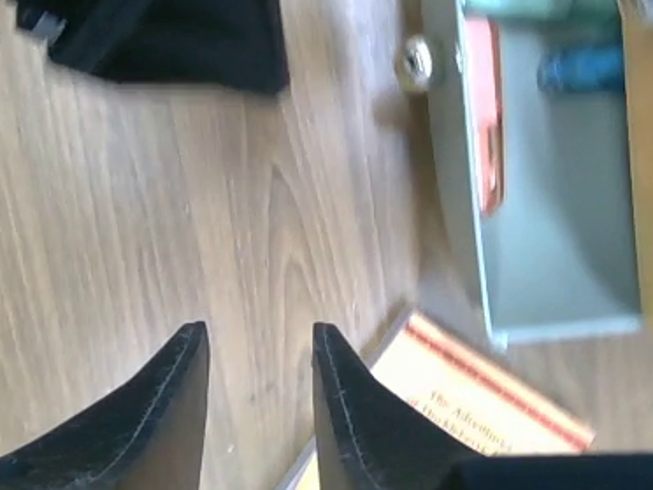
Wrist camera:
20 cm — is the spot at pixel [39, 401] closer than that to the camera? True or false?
false
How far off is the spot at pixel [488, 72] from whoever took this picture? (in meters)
approximately 0.299 m
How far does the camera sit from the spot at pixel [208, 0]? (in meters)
approximately 0.187 m
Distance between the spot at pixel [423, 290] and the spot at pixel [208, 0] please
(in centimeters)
approximately 19.7 cm
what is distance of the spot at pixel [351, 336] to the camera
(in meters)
approximately 0.344 m
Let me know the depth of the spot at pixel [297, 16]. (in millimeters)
approximately 337 mm
